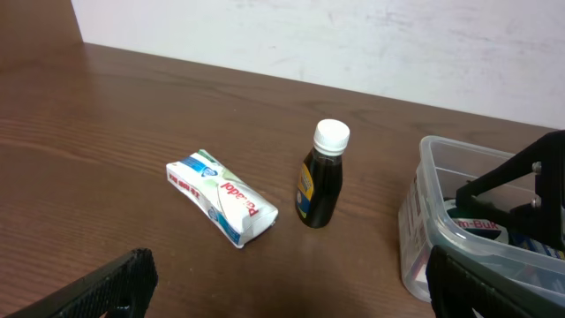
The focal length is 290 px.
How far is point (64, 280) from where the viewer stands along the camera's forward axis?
0.230m

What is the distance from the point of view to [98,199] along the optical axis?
11.76 inches

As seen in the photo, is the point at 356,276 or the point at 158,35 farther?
the point at 158,35

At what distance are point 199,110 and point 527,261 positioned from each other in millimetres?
427

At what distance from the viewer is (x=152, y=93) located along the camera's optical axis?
19.22 inches

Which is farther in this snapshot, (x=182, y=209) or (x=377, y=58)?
(x=377, y=58)

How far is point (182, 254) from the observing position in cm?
26.0

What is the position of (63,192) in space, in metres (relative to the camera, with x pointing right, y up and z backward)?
(-0.234, -0.034, -0.301)

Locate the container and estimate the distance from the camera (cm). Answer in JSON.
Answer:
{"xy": [433, 177], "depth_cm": 23.3}

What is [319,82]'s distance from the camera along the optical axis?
0.592m

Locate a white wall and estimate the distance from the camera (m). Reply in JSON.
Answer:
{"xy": [354, 35], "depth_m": 0.529}

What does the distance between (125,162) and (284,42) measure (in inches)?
14.51

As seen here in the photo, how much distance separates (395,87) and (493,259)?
44.3 centimetres

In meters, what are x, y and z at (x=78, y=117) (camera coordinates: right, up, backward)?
(-0.296, 0.060, -0.408)

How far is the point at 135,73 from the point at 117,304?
0.557 metres

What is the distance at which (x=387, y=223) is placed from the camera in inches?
12.57

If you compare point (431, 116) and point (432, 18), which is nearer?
point (432, 18)

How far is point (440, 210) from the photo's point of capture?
203mm

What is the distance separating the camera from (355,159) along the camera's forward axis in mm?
406
